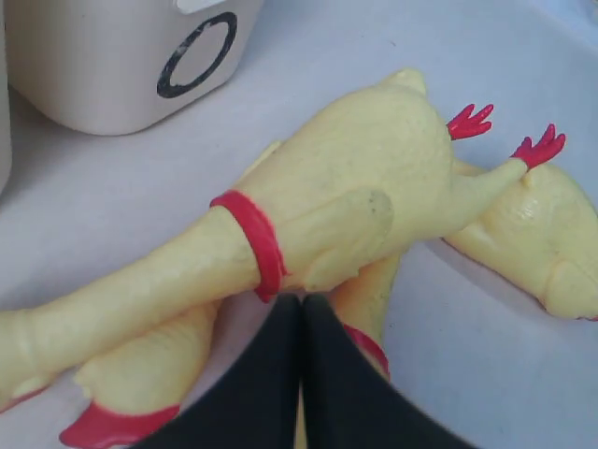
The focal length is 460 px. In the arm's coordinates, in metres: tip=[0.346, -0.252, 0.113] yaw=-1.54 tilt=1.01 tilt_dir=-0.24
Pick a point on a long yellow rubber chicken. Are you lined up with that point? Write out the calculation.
Long yellow rubber chicken: at (364, 182)
Spot straight below the gripper: (194, 414)
Error right in the picture ~ 0.041 m
Error up in the picture ~ 0.077 m
Picture right, in the arm's axes = (cos(yaw), sin(yaw)) = (cos(-1.54), sin(-1.54)) = (0.031, -1.000)
Picture up, in the arm's axes = (-sin(yaw), cos(yaw)) = (1.000, 0.031)
Move = error right * picture right + error up * picture up = 0.041 * (0.031, -1.000) + 0.077 * (1.000, 0.031) = (0.078, -0.039) m
New position = tip + move = (0.346, -0.252) + (0.078, -0.039) = (0.424, -0.291) m
Distance to move = sqrt(0.078**2 + (-0.039)**2) = 0.087 m
Lined up (within 0.02 m)? 0.087 >= 0.02, so no
